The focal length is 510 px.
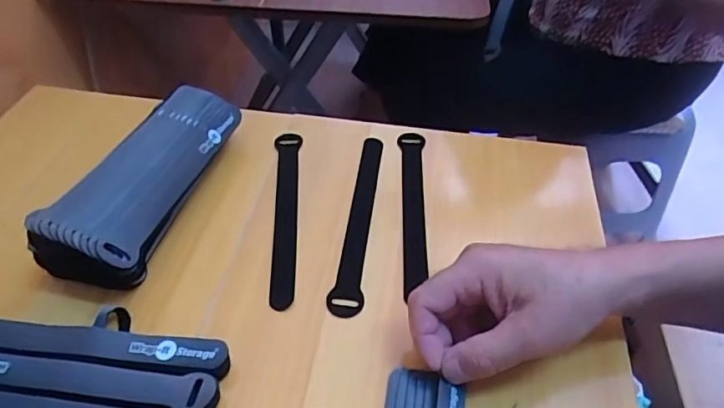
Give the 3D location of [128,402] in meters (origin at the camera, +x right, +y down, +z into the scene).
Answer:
(-0.142, 0.120, 0.309)

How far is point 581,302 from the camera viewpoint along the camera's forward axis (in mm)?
299

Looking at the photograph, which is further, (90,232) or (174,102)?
(174,102)

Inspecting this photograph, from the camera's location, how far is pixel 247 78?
1.582m

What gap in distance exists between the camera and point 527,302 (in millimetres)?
301

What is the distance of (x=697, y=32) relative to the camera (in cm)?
66.5

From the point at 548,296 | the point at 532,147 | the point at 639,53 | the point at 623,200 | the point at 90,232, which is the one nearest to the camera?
the point at 548,296

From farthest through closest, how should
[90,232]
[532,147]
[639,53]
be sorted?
1. [639,53]
2. [532,147]
3. [90,232]

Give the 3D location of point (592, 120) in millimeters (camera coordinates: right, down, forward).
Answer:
(353, -128, 782)

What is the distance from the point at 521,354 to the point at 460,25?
1.512 ft

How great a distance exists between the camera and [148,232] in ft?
1.231

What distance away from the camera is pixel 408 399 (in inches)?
12.74

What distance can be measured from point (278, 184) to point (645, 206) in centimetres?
79.3

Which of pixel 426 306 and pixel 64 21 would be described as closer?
pixel 426 306

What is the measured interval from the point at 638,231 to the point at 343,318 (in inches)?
33.77

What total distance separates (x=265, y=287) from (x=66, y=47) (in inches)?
21.39

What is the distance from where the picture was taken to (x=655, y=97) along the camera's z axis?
0.747 meters

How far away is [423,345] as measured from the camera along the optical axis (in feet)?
1.047

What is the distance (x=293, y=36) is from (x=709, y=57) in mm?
920

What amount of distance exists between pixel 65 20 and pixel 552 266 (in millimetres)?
721

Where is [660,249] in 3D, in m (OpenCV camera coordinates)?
(0.190, 0.029, 0.324)

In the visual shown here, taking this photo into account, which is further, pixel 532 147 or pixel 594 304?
pixel 532 147

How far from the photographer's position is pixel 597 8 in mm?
713
